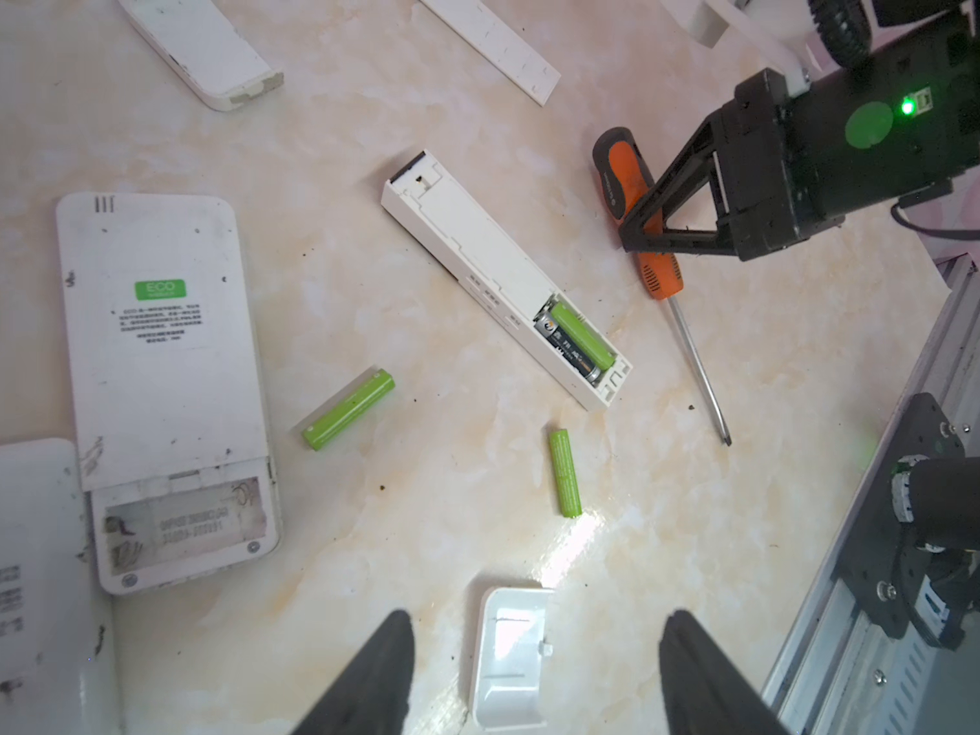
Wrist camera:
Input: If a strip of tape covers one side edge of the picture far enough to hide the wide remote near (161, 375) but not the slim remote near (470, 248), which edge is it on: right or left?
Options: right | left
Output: left
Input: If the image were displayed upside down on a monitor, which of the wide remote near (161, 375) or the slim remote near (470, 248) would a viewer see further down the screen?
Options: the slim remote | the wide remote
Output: the slim remote
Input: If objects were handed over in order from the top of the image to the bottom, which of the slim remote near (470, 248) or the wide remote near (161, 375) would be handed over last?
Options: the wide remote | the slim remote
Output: the wide remote
